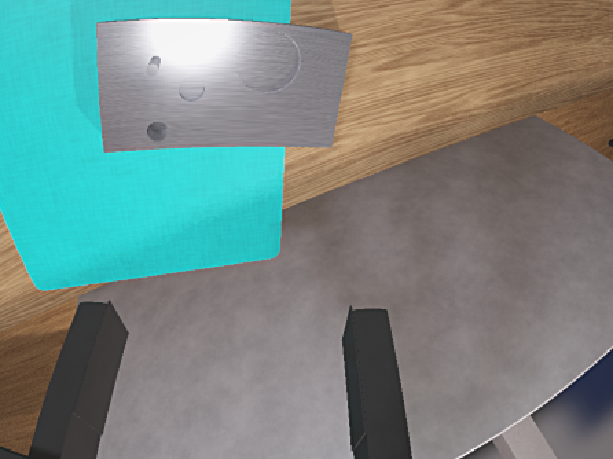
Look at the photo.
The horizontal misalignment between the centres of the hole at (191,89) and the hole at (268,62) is 0.07 meters.
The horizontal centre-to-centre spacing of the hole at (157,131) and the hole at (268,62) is 0.11 meters.
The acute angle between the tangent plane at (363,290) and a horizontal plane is 90°.
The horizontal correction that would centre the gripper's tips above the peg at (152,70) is 0.06 meters.
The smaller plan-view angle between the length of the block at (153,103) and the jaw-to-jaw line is 7°.
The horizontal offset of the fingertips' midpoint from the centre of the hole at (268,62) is 0.08 meters.
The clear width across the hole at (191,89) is 0.02 meters.
